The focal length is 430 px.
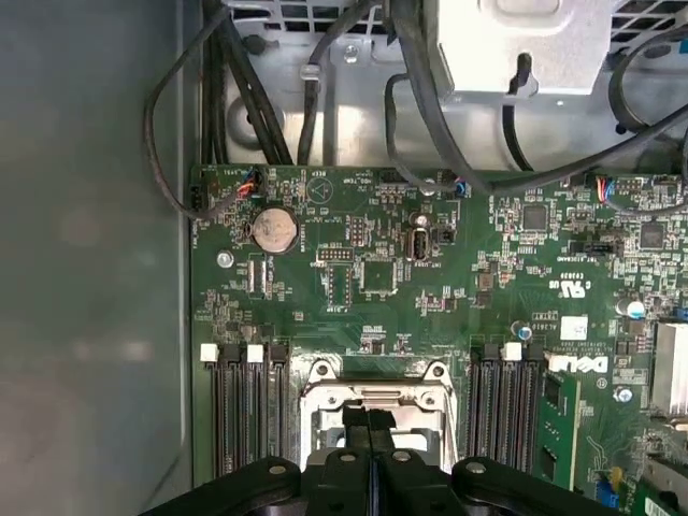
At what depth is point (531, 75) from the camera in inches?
4.65

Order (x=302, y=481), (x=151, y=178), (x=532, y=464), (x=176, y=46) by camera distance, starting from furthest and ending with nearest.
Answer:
1. (x=532, y=464)
2. (x=176, y=46)
3. (x=151, y=178)
4. (x=302, y=481)

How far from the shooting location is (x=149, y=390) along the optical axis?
165 millimetres

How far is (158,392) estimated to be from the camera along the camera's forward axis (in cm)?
17.3

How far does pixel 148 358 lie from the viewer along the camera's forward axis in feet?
0.539

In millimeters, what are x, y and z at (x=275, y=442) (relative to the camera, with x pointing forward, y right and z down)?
(207, -32, 87)

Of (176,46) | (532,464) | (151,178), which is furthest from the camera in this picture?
(532,464)

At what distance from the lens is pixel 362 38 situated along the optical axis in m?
0.204

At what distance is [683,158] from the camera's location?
194 millimetres

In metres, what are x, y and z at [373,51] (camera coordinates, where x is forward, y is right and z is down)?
(0.210, 0.016, -0.106)

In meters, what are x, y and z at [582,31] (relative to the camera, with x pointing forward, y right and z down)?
(0.117, 0.067, -0.065)

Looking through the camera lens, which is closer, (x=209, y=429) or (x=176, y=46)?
(x=176, y=46)

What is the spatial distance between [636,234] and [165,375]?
22.9 cm

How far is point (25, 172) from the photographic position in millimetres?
94

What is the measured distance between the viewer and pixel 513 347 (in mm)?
189

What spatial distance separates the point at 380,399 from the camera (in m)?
0.202

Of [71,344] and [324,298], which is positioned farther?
[324,298]

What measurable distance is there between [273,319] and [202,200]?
6.4 centimetres

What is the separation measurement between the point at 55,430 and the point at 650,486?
0.755ft

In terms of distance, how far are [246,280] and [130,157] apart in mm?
78

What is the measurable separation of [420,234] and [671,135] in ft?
0.426

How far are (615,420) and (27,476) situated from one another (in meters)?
0.241
